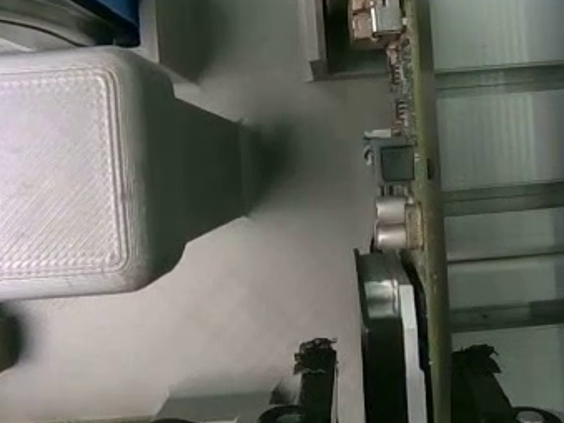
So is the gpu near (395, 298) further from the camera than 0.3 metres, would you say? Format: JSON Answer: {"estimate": false}
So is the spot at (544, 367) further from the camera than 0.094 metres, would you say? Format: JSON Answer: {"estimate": true}
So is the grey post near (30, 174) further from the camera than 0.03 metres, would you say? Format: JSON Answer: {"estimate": true}
